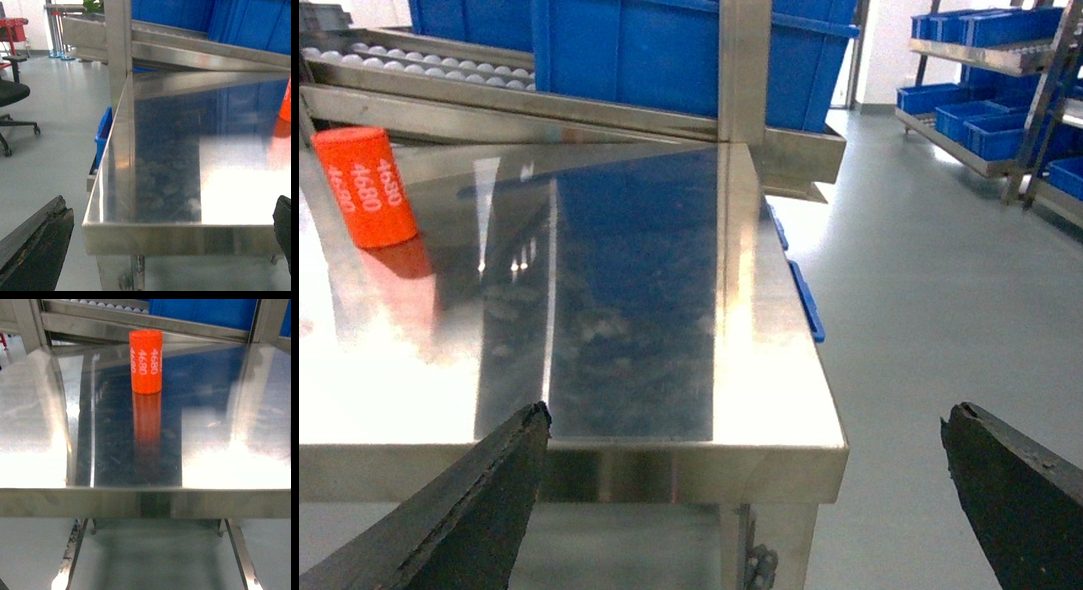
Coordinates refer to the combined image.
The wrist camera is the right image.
Q: What is the depth gap between the gripper fingertips and the capacitor at (368, 186), along the approach direction only in mm? Digits only.
A: 279
Q: What lateral offset separates the capacitor at (368, 186) from the gripper's fingertips in mm?
A: left 261
